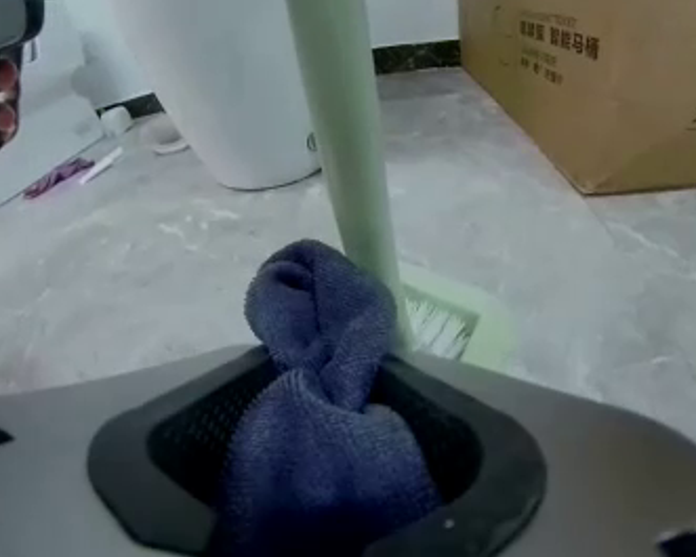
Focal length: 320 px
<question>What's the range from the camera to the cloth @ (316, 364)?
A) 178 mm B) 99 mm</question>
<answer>B</answer>
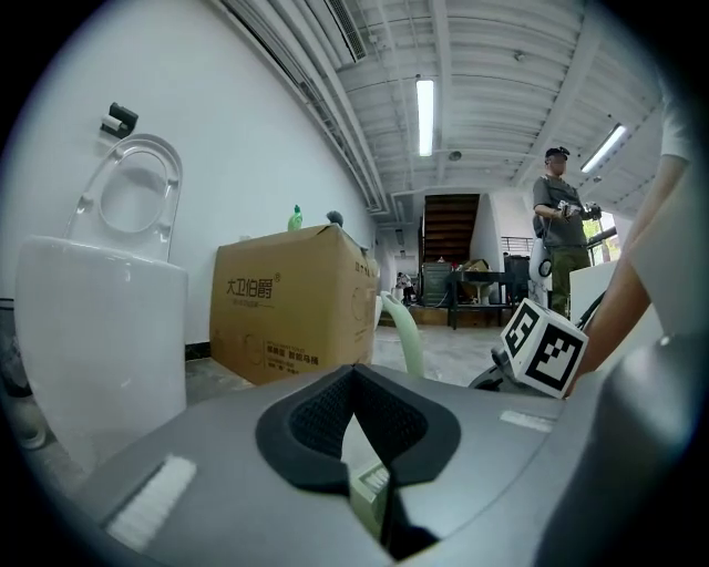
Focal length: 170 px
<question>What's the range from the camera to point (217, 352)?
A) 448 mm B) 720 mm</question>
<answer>B</answer>
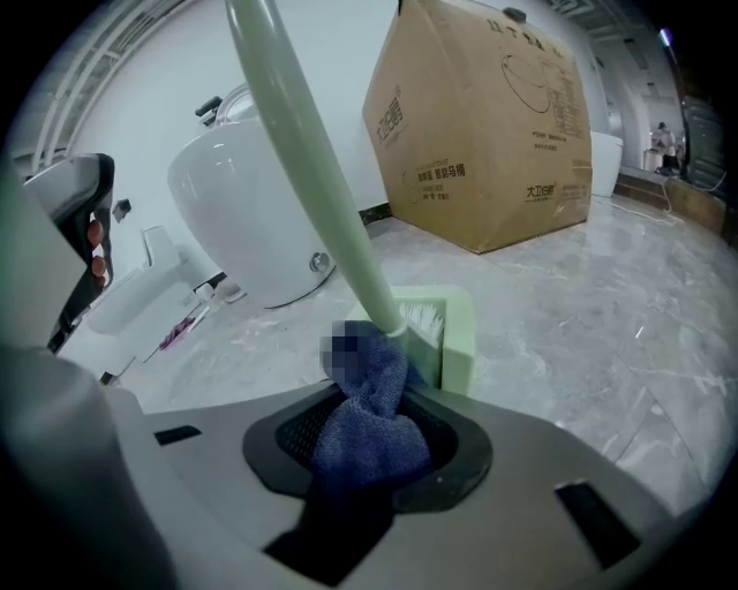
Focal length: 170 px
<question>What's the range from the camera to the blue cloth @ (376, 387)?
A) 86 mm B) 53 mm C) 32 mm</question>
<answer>A</answer>
